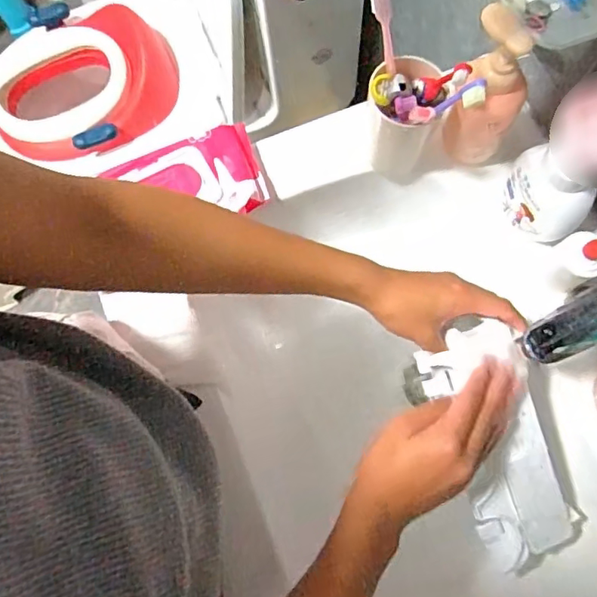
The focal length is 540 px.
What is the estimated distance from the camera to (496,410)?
423 mm

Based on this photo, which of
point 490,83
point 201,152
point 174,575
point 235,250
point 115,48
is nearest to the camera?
point 174,575

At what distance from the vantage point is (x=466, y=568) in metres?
0.558

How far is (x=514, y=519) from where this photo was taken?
48.7 cm

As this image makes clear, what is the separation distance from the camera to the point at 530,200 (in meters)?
0.473

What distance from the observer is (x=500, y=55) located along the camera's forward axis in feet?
1.325

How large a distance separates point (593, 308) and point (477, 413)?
4.79 inches

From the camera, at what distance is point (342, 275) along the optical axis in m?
0.415

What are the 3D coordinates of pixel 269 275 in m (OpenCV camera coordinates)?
(-0.021, -0.017, 0.398)

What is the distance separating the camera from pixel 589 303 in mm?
407

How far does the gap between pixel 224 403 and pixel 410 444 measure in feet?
0.610

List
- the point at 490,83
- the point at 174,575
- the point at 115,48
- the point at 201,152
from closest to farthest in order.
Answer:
the point at 174,575, the point at 490,83, the point at 201,152, the point at 115,48

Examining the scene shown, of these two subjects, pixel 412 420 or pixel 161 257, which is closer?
pixel 161 257

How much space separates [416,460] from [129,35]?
0.911 meters

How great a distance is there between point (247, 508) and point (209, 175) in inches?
11.91

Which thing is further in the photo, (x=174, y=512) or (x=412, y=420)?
(x=412, y=420)

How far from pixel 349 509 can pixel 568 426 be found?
298mm

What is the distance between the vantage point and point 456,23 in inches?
24.39

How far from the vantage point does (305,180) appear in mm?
559

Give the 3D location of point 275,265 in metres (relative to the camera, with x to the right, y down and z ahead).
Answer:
(-0.016, -0.025, 0.396)

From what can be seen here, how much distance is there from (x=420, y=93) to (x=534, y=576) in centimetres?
46.5

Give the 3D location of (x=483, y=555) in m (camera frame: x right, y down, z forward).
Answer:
(0.188, 0.258, 0.561)

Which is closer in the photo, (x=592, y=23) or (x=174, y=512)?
(x=174, y=512)
